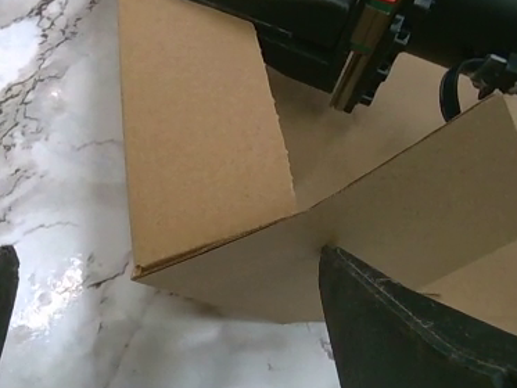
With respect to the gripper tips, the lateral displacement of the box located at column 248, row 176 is 0.024 m to the right.
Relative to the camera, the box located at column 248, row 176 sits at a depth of 0.166 m.
